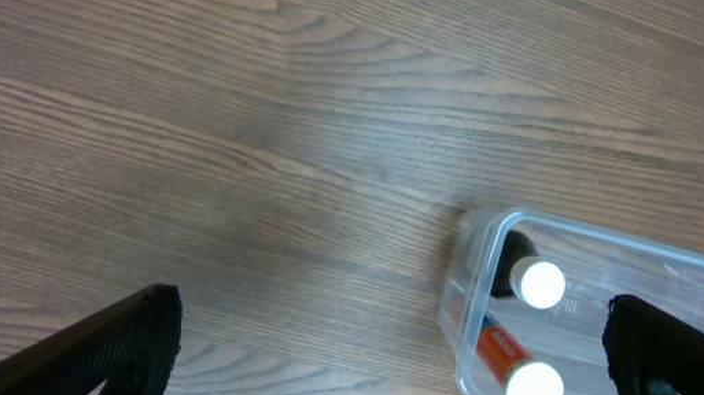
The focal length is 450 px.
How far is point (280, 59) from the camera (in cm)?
36.6
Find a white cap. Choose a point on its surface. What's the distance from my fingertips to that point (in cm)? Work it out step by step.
Where the fingertips would meet: pixel (387, 311), depth ≈ 9.5 cm
White cap: pixel (537, 280), depth ≈ 28.0 cm
Forward = object depth − fingertip depth = 28.0 − 9.5 = 18.5 cm
Right of the fingertips ≈ 9.2 cm
Down from the fingertips ≈ 4.6 cm
Total distance = √(forward² + right² + down²) = √(18.5² + 9.2² + 4.6²) = 21.2 cm
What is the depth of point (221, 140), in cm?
35.8
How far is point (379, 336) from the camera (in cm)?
37.9
